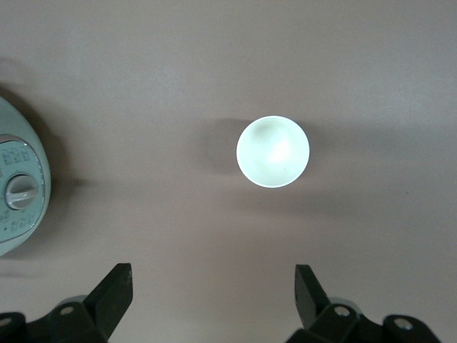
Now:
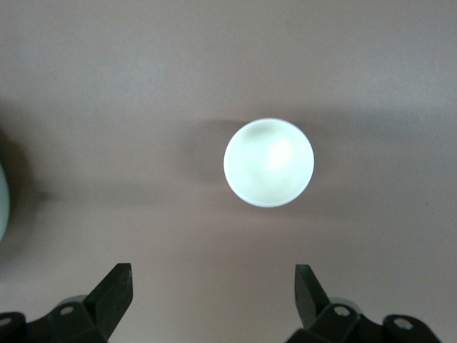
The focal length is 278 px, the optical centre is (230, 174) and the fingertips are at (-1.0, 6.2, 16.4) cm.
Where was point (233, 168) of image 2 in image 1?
[243, 158]
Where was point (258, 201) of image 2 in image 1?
[263, 184]
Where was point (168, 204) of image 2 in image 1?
[184, 192]
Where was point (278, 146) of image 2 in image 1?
[280, 141]
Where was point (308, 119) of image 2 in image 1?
[306, 119]
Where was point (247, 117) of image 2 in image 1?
[254, 117]
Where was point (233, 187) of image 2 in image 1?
[244, 172]
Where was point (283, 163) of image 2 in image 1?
[284, 155]
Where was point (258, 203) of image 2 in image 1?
[264, 185]
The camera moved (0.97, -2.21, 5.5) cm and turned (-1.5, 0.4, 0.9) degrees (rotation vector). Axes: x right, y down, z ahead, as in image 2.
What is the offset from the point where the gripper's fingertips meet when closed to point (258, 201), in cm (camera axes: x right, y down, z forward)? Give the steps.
Same point in image 1: (263, 184)
Lens distortion: small
Corrected for the turn = (263, 184) rotated by (1.5, -0.4, -0.9) degrees = (261, 176)
Shift in y = 176 - 201 = -25 px
Pixels from centre = 176 - 174 = 2 px
Depth = (focal length * move down - pixels from centre * move ahead) / shift = (278 * (-2.21) - 2 * 5.5) / (-25) = (-614.38 - 11) / (-25) = -625.38 / (-25) = 25.0 cm
Right of the camera = (x - centre x) * depth / focal length = (258 - 230) * 25.0 / 278 = 2.5 cm
Down from the camera = (y - centre y) * depth / focal length = (201 - 174) * 25.0 / 278 = 2.4 cm
Offset = (right, down, depth) - fingertips = (2.5, 2.4, 25.0) - (-1.0, 6.2, 16.4) = (3.5, -3.8, 8.6) cm
Between the fingers? no
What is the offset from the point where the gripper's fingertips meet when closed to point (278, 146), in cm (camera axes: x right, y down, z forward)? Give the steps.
Same point in image 1: (280, 141)
Lens distortion: small
Corrected for the turn = (280, 141) rotated by (1.5, -0.4, -0.9) degrees = (278, 133)
Shift in y = 133 - 146 = -13 px
Pixels from centre = 133 - 174 = -41 px
Depth = (focal length * move down - pixels from centre * move ahead) / shift = (278 * (-2.21) - (-41) * 5.5) / (-13) = (-614.38 - (-225.5)) / (-13) = -388.88 / (-13) = 29.9 cm
Right of the camera = (x - centre x) * depth / focal length = (278 - 230) * 29.9 / 278 = 5.2 cm
Down from the camera = (y - centre y) * depth / focal length = (146 - 174) * 29.9 / 278 = -3.0 cm
Offset = (right, down, depth) - fingertips = (5.2, -3.0, 29.9) - (-1.0, 6.2, 16.4) = (6.2, -9.2, 13.5) cm
Between the fingers? no
